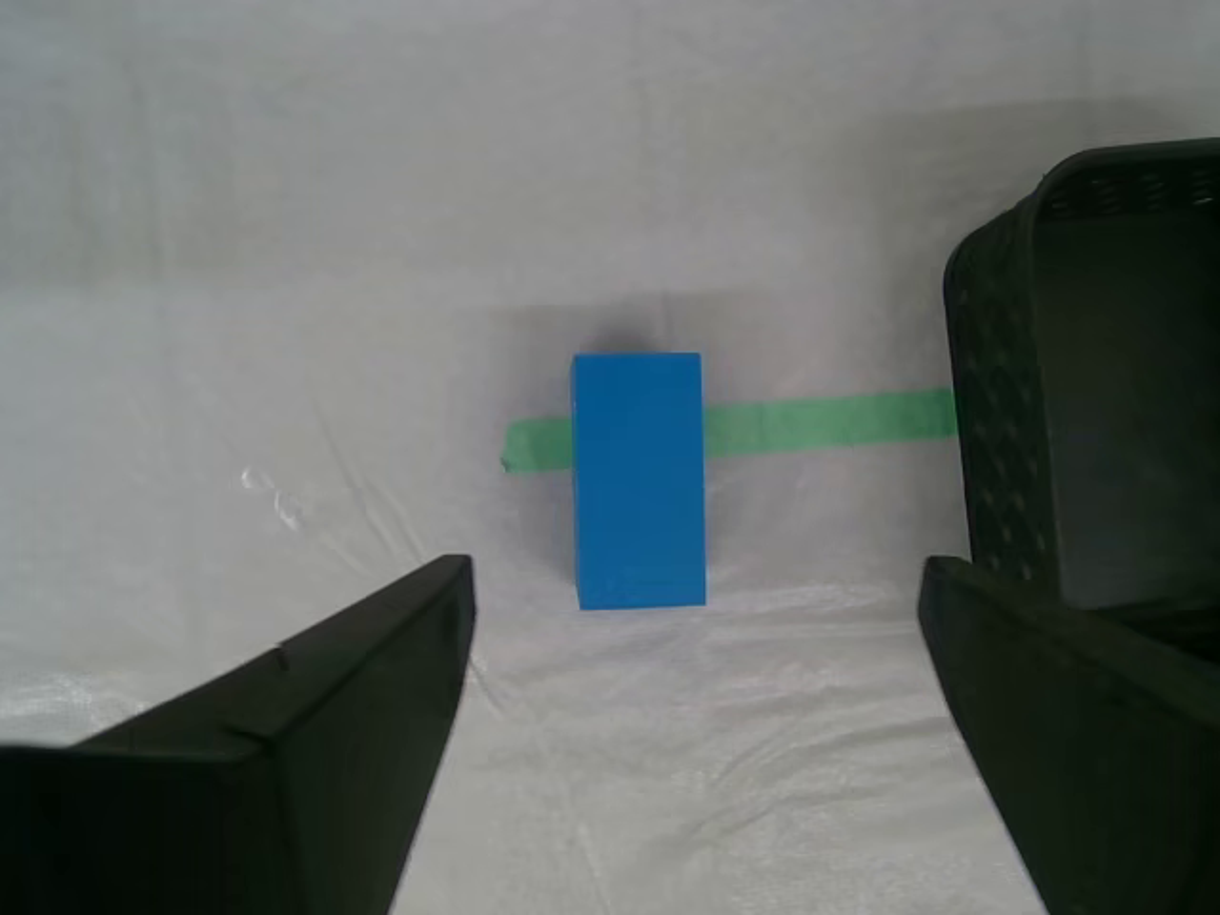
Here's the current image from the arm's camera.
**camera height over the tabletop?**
27.0 cm.

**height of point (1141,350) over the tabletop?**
0.0 cm.

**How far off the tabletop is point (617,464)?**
3.9 cm.

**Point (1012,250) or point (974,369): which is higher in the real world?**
Point (1012,250).

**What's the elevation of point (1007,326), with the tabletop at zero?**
4.1 cm.

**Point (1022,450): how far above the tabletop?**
4.0 cm.

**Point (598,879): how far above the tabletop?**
0.0 cm.

